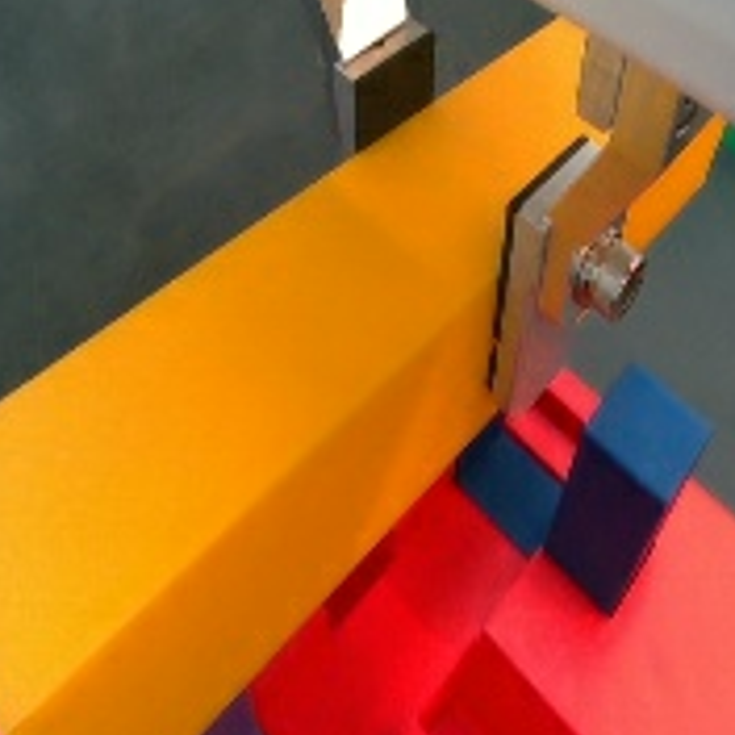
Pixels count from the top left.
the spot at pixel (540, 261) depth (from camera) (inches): 4
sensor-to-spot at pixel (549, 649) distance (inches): 8
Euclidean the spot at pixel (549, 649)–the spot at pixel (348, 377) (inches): 6
